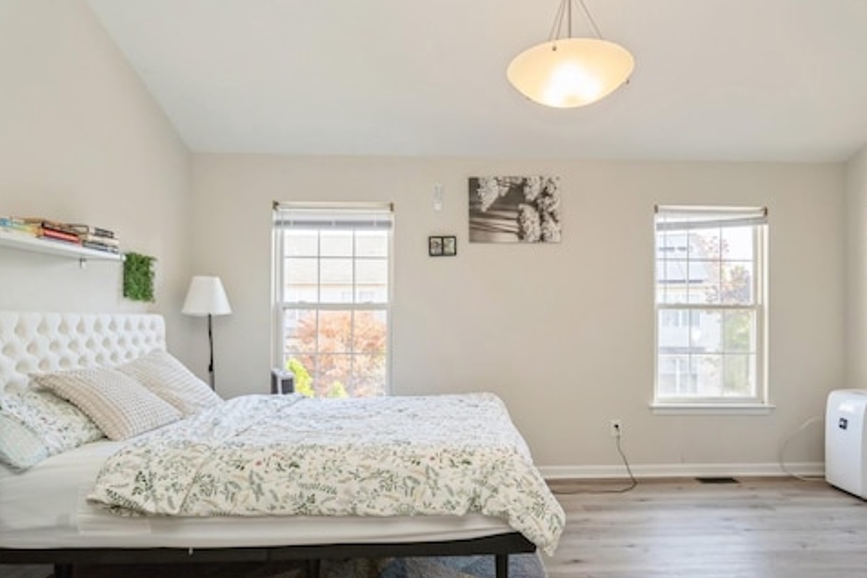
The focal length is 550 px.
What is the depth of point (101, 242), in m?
2.710
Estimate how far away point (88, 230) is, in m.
2.605
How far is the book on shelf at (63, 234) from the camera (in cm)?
240.8
